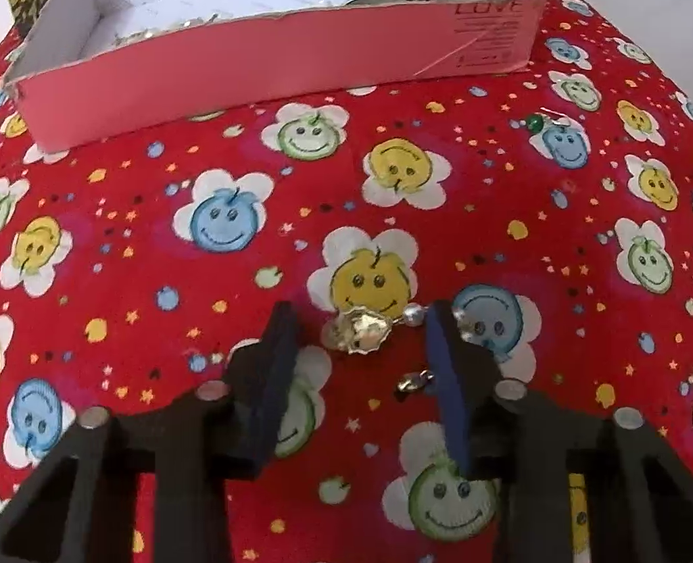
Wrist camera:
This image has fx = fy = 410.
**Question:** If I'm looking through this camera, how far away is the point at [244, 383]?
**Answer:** Approx. 0.088 metres.

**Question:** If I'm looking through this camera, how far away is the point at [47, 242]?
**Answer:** Approx. 0.136 metres.

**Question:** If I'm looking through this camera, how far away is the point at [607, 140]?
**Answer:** Approx. 0.174 metres.

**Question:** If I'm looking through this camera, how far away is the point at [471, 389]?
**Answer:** Approx. 0.083 metres.

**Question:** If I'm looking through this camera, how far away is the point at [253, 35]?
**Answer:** Approx. 0.136 metres.

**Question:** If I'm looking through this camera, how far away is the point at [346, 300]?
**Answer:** Approx. 0.133 metres.

